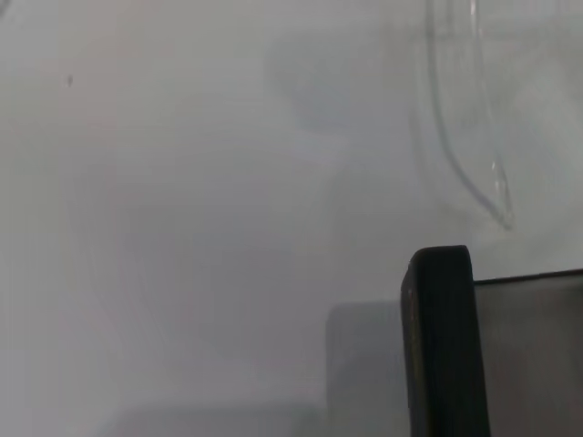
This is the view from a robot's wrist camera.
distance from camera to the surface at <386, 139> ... 0.284 meters
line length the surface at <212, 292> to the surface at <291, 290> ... 0.039 meters
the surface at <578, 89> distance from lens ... 0.276 meters
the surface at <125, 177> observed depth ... 0.302 meters
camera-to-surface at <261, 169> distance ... 0.290 meters
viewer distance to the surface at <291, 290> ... 0.269 meters
